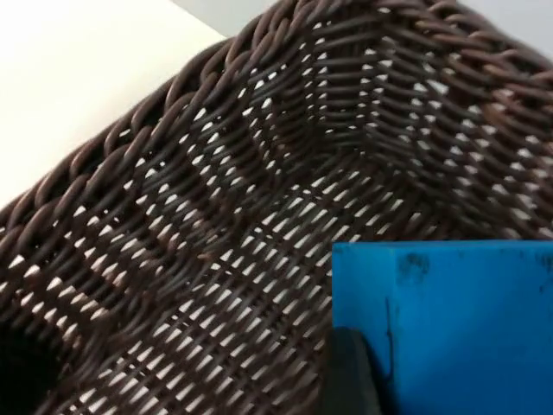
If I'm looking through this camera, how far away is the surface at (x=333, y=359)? approx. 9.8 cm
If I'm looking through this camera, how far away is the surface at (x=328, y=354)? approx. 10.0 cm
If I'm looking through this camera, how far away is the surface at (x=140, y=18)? approx. 53.9 cm
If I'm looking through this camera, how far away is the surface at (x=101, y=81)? approx. 50.3 cm
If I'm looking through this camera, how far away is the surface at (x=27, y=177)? approx. 45.5 cm
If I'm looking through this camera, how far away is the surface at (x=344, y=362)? approx. 9.6 cm
